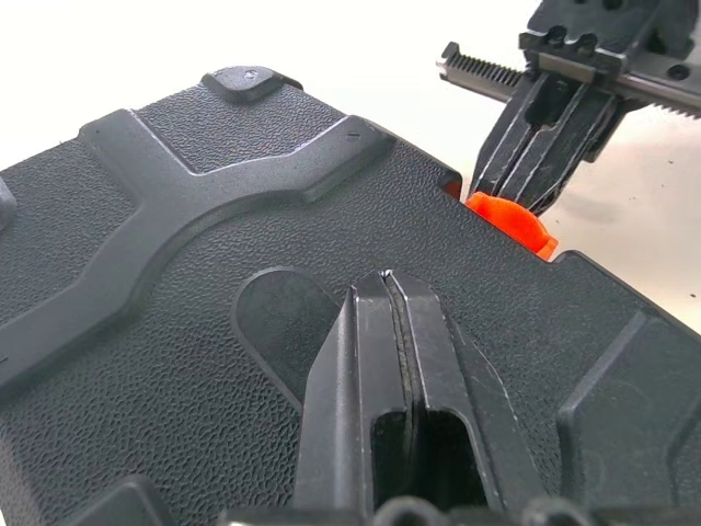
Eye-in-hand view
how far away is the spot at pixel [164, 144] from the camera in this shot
152 millimetres
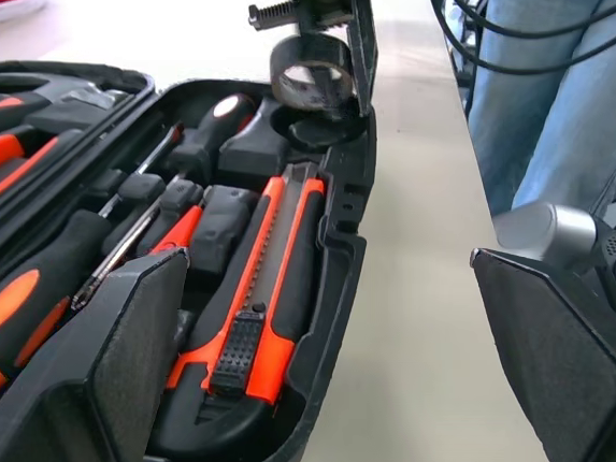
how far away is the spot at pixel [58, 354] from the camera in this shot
60 millimetres
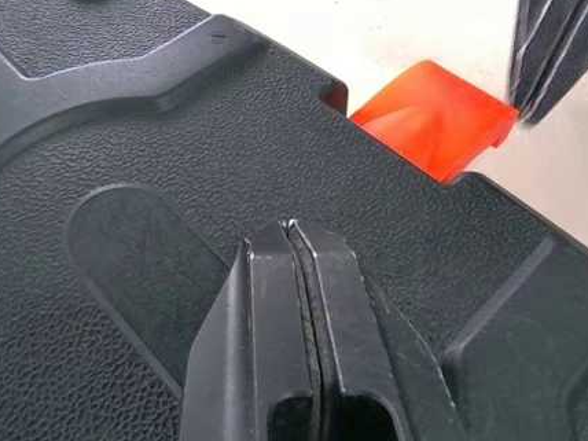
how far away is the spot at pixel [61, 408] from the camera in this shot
92 millimetres
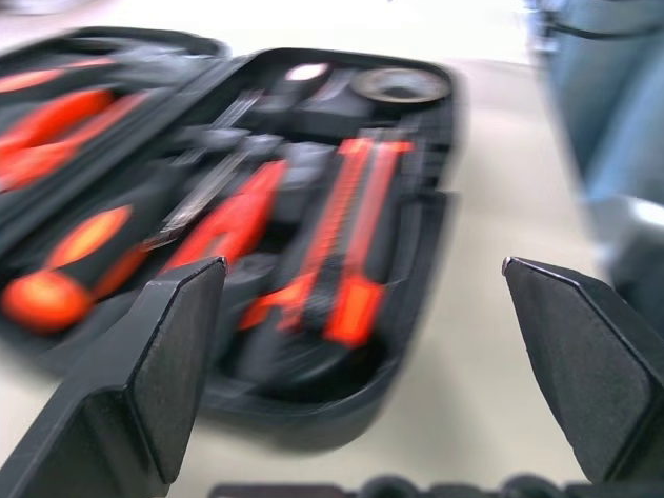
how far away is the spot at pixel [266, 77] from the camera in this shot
277 millimetres
